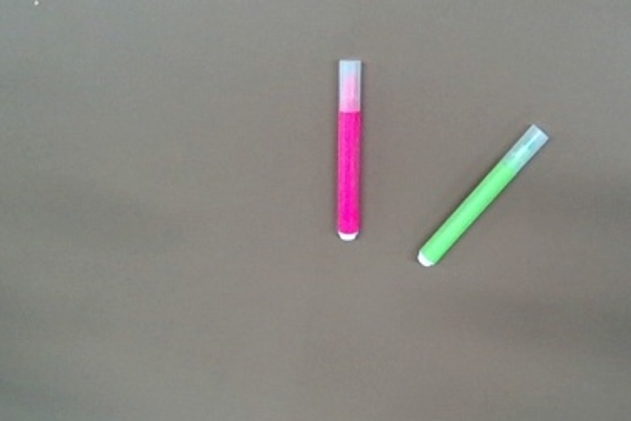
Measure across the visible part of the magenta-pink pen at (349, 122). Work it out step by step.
Actual size ≈ 13.1 cm
Endpoints: (349, 59), (349, 239)
Size in pixels = 239 - 59 = 180 px
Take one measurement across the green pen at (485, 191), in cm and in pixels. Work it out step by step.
Actual size ≈ 13.3 cm
Endpoints: (421, 263), (541, 131)
Size in pixels = sqrt((541 - 421)^2 + (263 - 131)^2) = 178 px
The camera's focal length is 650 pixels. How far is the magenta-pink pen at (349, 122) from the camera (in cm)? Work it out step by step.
Depth = focal length * actual size / size in pixels = 650 * 13.1 / 180 = 47.3 cm
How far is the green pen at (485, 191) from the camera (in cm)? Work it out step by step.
Depth = focal length * actual size / size in pixels = 650 * 13.3 / 178 = 48.6 cm
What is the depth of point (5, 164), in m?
0.499
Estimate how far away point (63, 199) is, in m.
0.507
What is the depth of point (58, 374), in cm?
56.0
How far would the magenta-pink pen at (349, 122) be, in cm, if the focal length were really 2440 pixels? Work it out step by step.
Depth = focal length * actual size / size in pixels = 2440 * 13.1 / 180 = 177.6 cm
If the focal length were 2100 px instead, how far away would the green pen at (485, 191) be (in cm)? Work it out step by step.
Depth = focal length * actual size / size in pixels = 2100 * 13.3 / 178 = 156.9 cm
